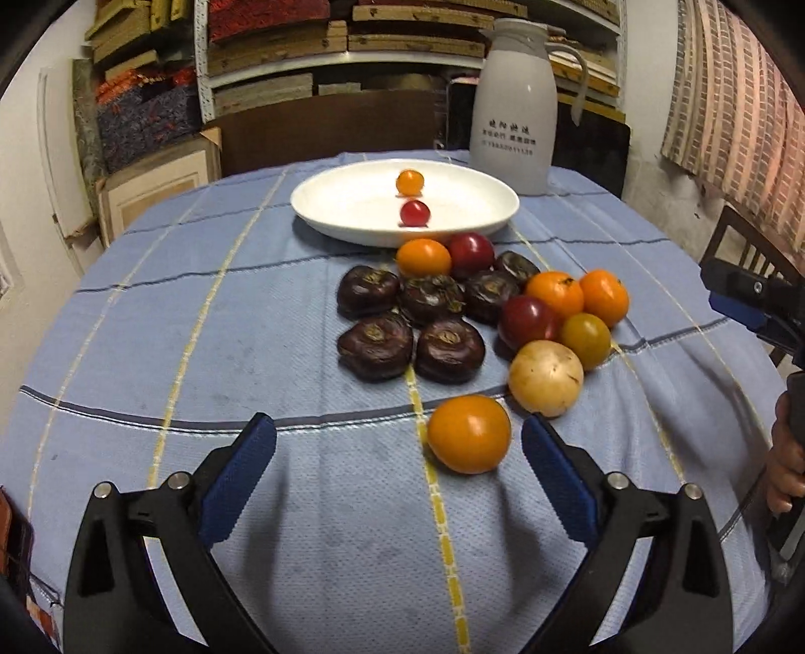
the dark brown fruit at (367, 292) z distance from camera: 20.4 cm
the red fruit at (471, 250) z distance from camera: 22.8 cm
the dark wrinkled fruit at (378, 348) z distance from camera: 16.9 cm
